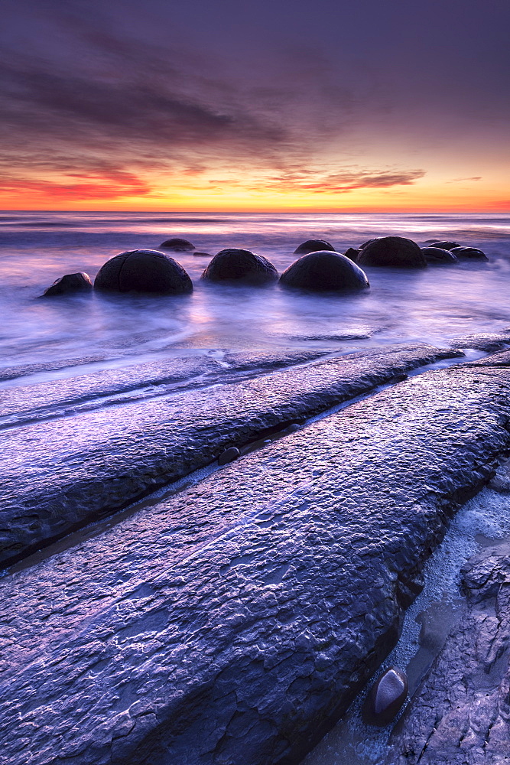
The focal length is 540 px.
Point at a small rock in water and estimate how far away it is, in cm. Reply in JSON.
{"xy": [385, 698], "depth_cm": 140.1}
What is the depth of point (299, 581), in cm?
154.5
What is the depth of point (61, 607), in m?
1.53
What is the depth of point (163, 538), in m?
1.70
